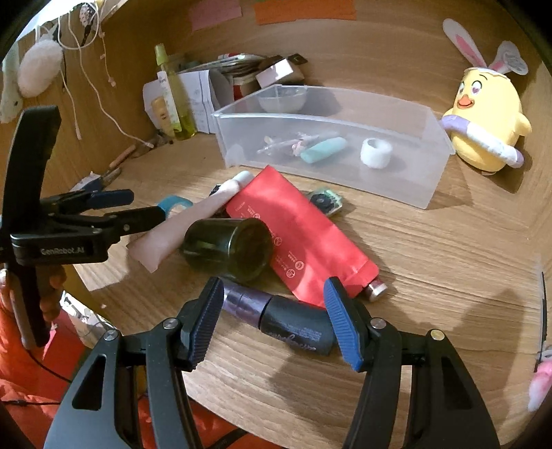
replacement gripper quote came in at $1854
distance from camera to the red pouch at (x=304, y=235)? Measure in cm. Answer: Looks like 14.9 cm.
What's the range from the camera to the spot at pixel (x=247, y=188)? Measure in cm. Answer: Around 18.0 cm.
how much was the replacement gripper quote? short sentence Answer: The replacement gripper quote was $1854.
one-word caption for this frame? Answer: Tabletop
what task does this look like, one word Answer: Sorting
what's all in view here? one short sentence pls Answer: A wooden table holds a clear plastic bin, a dark green rounded container, a flat red item, a dark tube-like item and a yellow plush with bunny ears, with black gripper parts at the edges.
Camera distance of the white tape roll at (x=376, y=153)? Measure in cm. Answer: Estimated at 16.8 cm.
